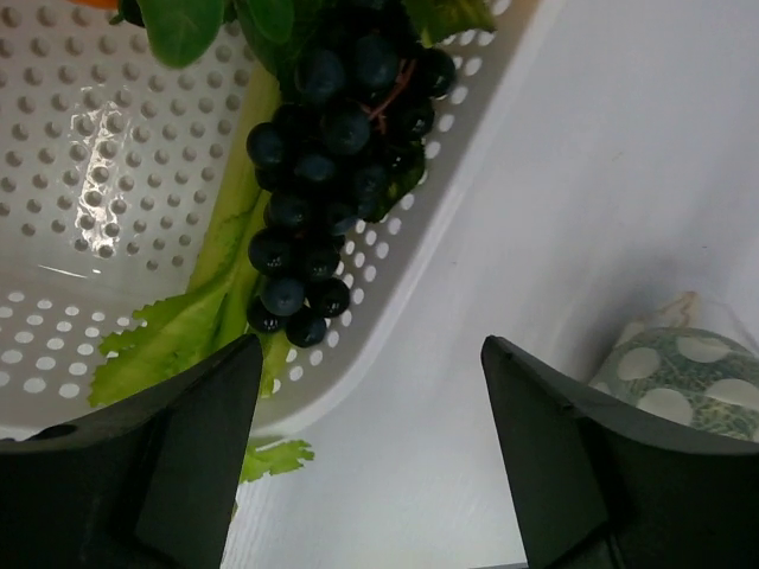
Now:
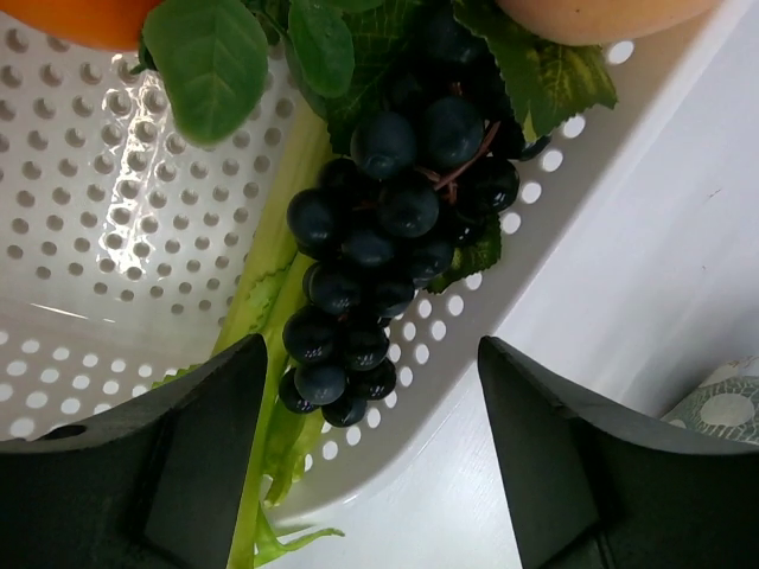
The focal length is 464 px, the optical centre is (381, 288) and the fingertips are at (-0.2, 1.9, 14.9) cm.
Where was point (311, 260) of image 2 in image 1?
[269, 193]
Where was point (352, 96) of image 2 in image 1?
[295, 47]
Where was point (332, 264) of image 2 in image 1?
[286, 187]
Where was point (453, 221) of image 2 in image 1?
[385, 148]
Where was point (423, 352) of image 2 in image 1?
[372, 272]
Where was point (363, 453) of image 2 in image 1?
[324, 368]
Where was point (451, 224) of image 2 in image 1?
[384, 151]
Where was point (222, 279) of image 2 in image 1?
[193, 235]
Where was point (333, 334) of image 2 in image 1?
[291, 247]
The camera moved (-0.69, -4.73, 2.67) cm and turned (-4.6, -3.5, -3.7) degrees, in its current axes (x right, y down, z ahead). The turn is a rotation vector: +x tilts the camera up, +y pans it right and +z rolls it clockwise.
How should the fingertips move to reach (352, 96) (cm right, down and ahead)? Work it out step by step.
Match in image 1: (295, 47)
Lens distortion: small
With the camera's turn undone = (295, 47) rotated by (4.6, 3.5, 3.7) degrees = (338, -5)
Parallax in y = -5 - 96 = -101 px
Pixels from centre = -5 - 288 = -293 px
Depth = (focal length * move down - pixels from centre * move ahead) / parallax = (464 * (-4.73) - (-293) * 2.67) / (-101) = (-2194.72 - (-782.31)) / (-101) = -1412.41 / (-101) = 14.0 cm
Right of the camera = (x - centre x) * depth / focal length = (352 - 381) * 14.0 / 464 = -0.9 cm
Down from the camera = (y - centre y) * depth / focal length = (96 - 288) * 14.0 / 464 = -5.8 cm
Offset = (right, down, depth) - fingertips = (-0.9, -5.8, 14.0) - (-0.2, 1.9, 14.9) = (-0.7, -7.7, -0.9) cm
Between the fingers? no
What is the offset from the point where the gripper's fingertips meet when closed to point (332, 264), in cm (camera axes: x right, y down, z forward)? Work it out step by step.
Match in image 1: (286, 187)
Lens distortion: small
With the camera's turn undone = (286, 187) rotated by (4.6, 3.5, 3.7) degrees = (321, 143)
Parallax in y = 143 - 264 = -121 px
Pixels from centre = 143 - 288 = -145 px
Depth = (focal length * move down - pixels from centre * move ahead) / parallax = (464 * (-4.73) - (-145) * 2.67) / (-121) = (-2194.72 - (-387.15)) / (-121) = -1807.57 / (-121) = 14.9 cm
Right of the camera = (x - centre x) * depth / focal length = (332 - 381) * 14.9 / 464 = -1.6 cm
Down from the camera = (y - centre y) * depth / focal length = (264 - 288) * 14.9 / 464 = -0.8 cm
Offset = (right, down, depth) - fingertips = (-1.6, -0.8, 14.9) - (-0.2, 1.9, 14.9) = (-1.4, -2.7, 0.0) cm
Between the fingers? no
